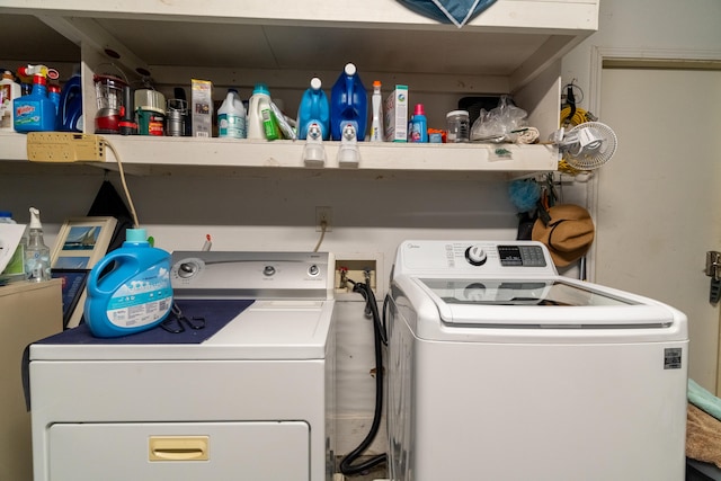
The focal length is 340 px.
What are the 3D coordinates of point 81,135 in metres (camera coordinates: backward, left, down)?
(-1.12, 0.92, -0.35)

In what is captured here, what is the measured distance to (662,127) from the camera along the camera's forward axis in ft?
5.72

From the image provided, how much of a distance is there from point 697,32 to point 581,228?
1200 mm

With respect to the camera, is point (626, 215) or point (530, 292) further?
point (626, 215)

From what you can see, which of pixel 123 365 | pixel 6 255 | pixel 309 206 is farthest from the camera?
pixel 309 206

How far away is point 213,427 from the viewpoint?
2.62 feet

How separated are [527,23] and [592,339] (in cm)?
93

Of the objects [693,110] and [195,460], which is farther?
[693,110]

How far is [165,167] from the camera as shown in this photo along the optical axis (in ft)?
5.08

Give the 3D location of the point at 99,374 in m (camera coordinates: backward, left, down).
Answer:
(-0.78, 0.60, 0.31)

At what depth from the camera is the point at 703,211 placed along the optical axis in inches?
69.4

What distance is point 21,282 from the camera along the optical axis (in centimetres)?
110

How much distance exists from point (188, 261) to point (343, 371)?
0.84 meters

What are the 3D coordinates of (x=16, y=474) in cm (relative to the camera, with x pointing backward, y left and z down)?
(-103, 104, 71)

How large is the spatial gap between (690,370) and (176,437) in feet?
7.74

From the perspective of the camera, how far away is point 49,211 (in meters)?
1.55

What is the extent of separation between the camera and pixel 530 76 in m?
1.40

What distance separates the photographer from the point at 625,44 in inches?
65.9

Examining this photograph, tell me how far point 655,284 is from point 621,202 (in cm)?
47

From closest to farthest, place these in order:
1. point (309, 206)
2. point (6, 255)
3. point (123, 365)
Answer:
point (123, 365) → point (6, 255) → point (309, 206)

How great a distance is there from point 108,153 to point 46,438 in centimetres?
85

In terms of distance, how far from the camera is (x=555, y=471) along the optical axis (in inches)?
31.7
